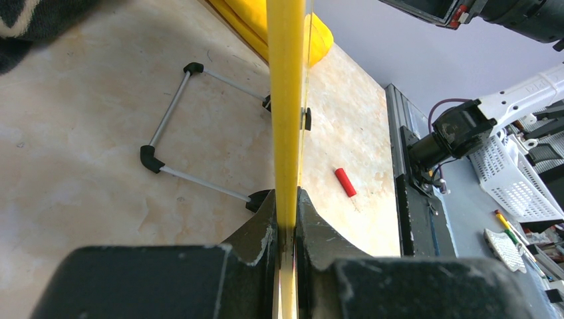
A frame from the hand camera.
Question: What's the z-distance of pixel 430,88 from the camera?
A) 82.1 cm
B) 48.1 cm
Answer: A)

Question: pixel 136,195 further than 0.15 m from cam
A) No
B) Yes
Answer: B)

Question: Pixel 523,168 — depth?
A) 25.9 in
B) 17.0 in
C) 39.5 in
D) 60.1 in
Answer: C)

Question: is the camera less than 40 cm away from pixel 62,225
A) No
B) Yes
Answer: B)

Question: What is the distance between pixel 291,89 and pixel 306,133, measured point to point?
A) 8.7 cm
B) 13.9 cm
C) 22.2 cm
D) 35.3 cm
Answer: D)

